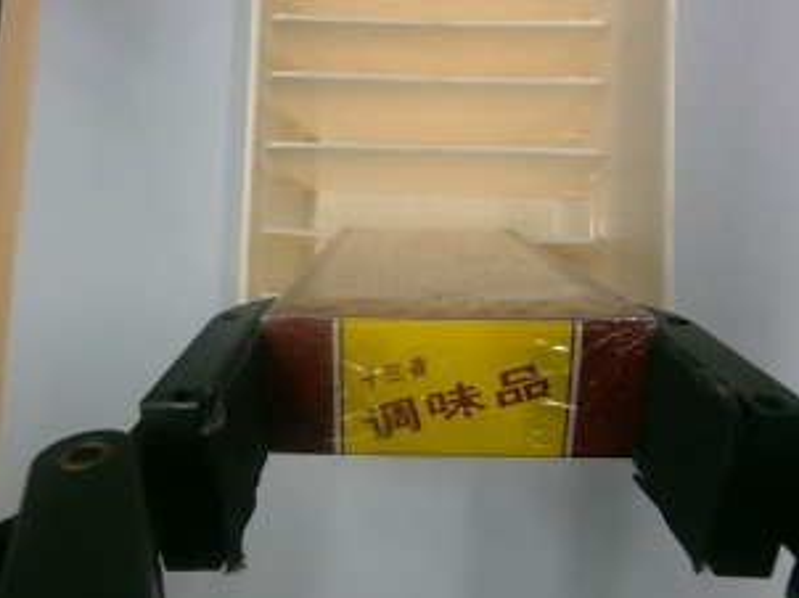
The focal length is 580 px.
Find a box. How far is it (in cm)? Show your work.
Pixel: (456, 350)
Opposite edges: (265, 340), (646, 345)
Apparent size = sqrt((646 - 265)^2 + (345 - 340)^2) = 381 px
Physical size ≈ 5.6 cm
Depth = focal length * physical size / apparent size = 580 * 5.6 / 381 = 8.5 cm
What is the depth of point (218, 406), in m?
0.071
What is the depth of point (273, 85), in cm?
21.2
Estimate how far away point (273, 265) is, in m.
0.236
